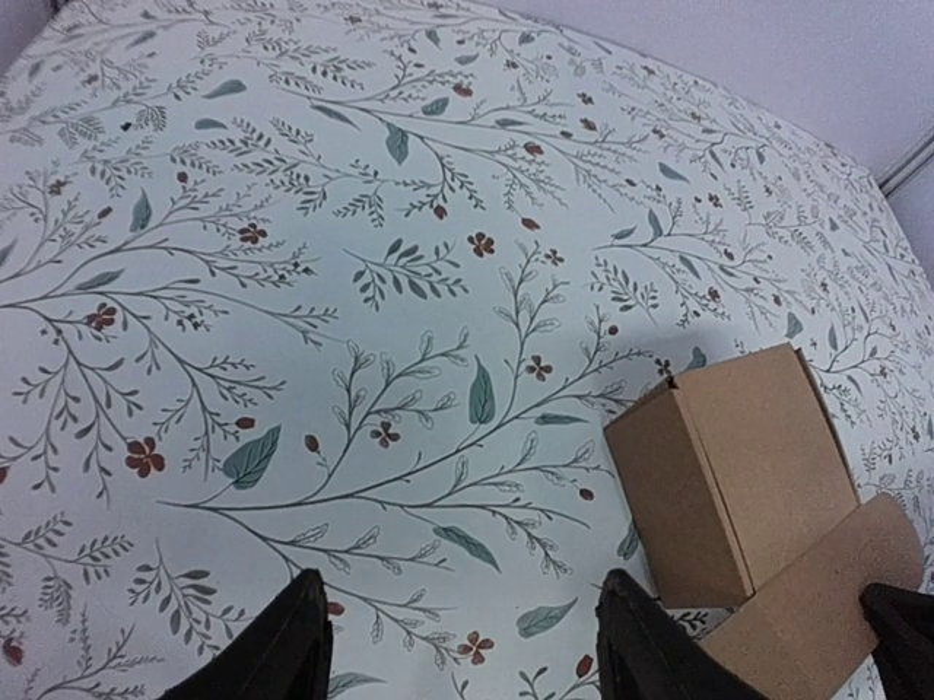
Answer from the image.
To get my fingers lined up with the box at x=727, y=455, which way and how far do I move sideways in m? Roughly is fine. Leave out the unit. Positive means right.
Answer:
0.11
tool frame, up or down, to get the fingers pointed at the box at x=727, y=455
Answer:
down
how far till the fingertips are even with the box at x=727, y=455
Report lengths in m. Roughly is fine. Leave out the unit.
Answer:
0.09
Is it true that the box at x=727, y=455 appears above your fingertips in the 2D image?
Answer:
yes
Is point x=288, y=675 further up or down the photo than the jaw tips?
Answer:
down
